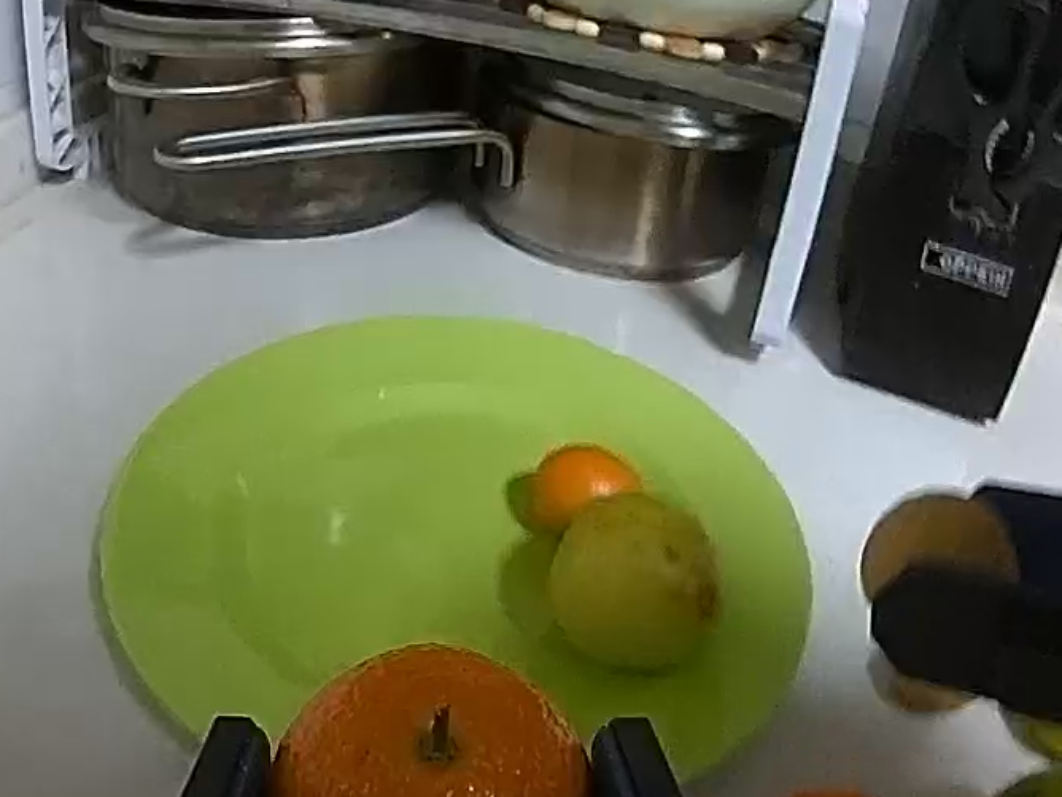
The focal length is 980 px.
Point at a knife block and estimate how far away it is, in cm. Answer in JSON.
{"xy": [983, 207], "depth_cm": 35.0}
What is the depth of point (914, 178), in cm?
35.9
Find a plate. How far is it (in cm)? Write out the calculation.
Position in the image: (280, 509)
Endpoints: (101, 511), (813, 567)
Size in the image = sqrt((813 - 101)^2 + (567 - 511)^2) = 714 px
Real size ≈ 22.4 cm
Depth = focal length * real size / size in the image = 980 * 22.4 / 714 = 30.7 cm
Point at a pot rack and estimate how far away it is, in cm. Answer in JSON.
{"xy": [388, 2], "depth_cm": 37.9}
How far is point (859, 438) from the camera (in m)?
0.38
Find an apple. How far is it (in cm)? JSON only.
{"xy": [633, 583], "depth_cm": 25.0}
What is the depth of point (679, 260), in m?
0.46
